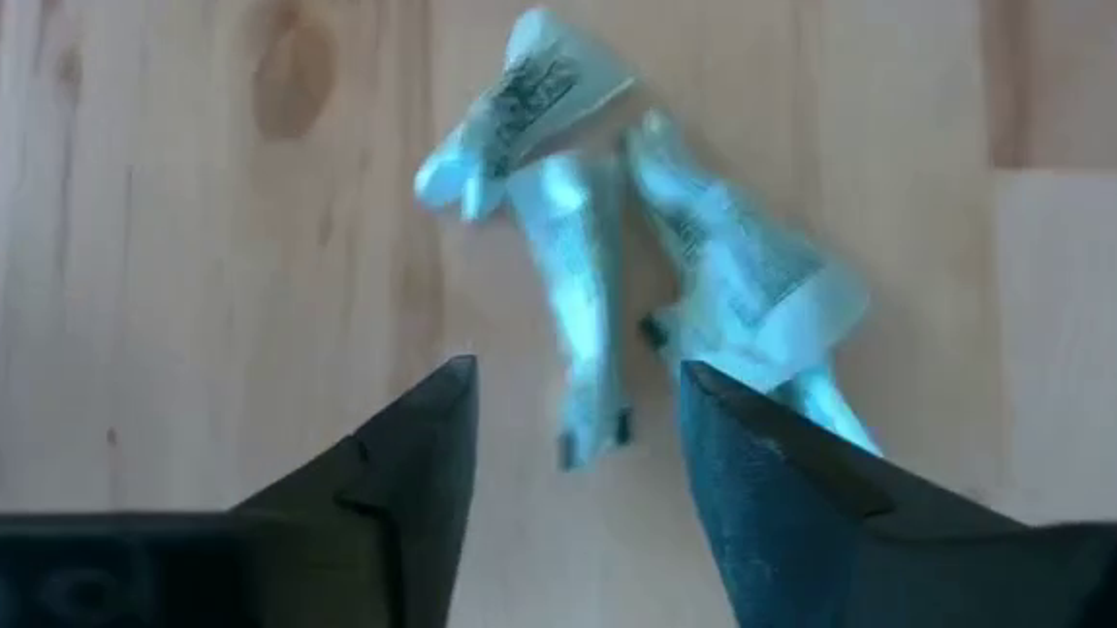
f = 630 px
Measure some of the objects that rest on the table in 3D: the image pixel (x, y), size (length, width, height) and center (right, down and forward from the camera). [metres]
crumpled plastic wrapper: [567, 206]; [0.059, 0.023, 0.017]; [0.005, -0.002, 0.127] m

